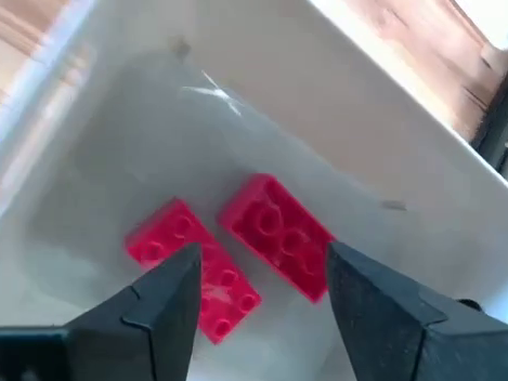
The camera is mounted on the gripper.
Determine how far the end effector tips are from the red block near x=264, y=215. Distance is 55mm.
